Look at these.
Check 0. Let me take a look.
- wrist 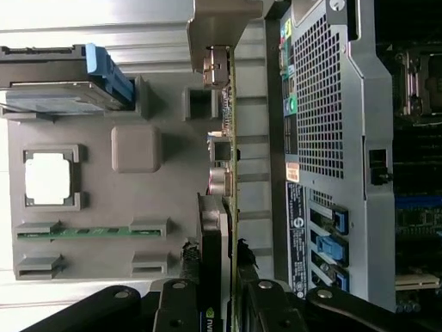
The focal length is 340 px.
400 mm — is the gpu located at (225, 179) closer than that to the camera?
Yes.
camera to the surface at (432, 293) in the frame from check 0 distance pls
355 mm.
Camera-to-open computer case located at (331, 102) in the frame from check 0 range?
228 mm.
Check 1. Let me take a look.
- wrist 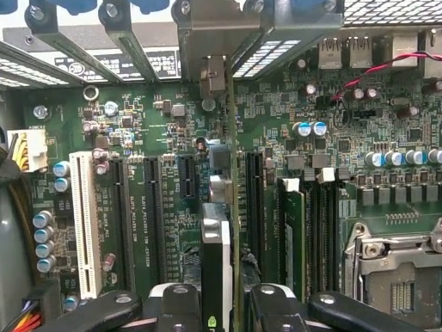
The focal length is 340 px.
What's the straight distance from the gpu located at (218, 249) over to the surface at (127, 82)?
110 mm.
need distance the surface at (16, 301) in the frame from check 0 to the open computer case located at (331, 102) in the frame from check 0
358 mm.
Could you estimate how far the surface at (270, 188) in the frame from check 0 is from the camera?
347 mm.
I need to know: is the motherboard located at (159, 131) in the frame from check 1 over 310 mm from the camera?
No.
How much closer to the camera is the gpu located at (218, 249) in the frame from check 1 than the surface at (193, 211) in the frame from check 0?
203 mm.
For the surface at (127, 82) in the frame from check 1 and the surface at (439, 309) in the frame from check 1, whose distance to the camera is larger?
The surface at (439, 309) in the frame from check 1.
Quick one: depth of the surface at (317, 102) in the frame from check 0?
253 mm.
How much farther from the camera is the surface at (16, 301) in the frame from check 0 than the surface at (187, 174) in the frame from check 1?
138 mm.
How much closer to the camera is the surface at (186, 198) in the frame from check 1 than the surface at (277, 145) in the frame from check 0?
135 mm.
